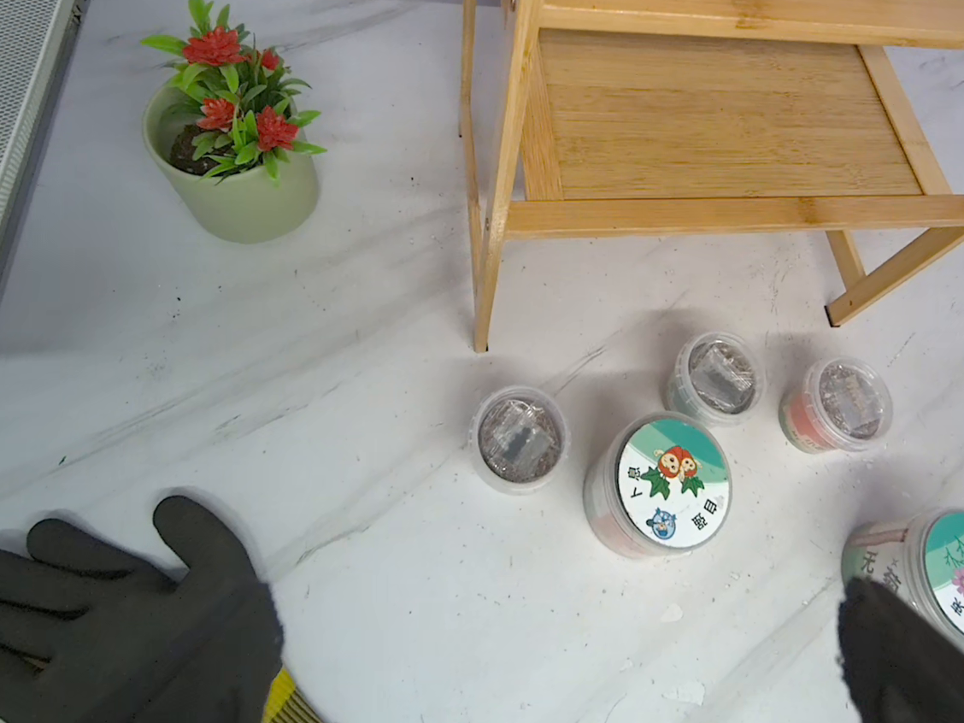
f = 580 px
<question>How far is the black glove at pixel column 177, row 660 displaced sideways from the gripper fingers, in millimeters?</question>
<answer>49 to the left</answer>
